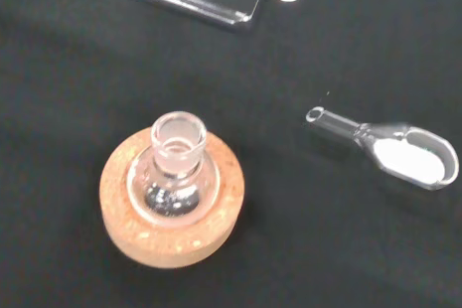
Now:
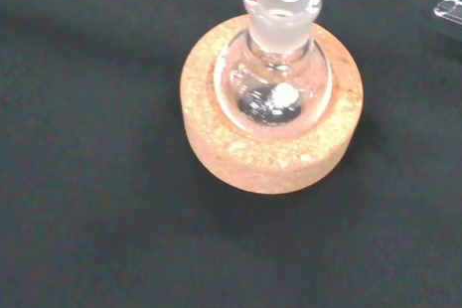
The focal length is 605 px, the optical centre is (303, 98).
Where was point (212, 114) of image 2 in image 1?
[124, 210]
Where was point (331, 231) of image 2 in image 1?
[217, 296]
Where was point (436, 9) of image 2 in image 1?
[308, 115]
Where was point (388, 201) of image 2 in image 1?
[263, 270]
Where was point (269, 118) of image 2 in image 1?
[170, 210]
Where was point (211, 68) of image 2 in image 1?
[125, 171]
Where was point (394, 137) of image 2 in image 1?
[271, 218]
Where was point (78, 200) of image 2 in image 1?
[16, 278]
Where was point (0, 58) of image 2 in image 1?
out of view
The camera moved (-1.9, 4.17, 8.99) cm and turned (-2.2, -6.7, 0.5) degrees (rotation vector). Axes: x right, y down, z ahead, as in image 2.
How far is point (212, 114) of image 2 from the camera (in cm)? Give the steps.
In image 1: (124, 210)
Lens distortion: small
Without the rotation = (124, 210) rotated by (2.2, 6.7, -0.5) degrees = (200, 185)
Parallax in y = 185 - 114 = 71 px
Pixels from centre = 185 - 98 = 87 px
Depth = (focal length * move down - pixels from centre * move ahead) / parallax = (605 * 4.17 - 87 * 8.99) / 71 = (2522.85 - 782.13) / 71 = 1740.72 / 71 = 24.5 cm
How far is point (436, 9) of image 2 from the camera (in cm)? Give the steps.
In image 1: (308, 115)
Lens distortion: small
Without the rotation = (308, 115) rotated by (2.2, 6.7, -0.5) degrees = (379, 91)
Parallax in y = 91 - 9 = 82 px
Pixels from centre = 91 - 98 = -7 px
Depth = (focal length * move down - pixels from centre * move ahead) / parallax = (605 * 4.17 - (-7) * 8.99) / 82 = (2522.85 - (-62.93)) / 82 = 2585.78 / 82 = 31.5 cm
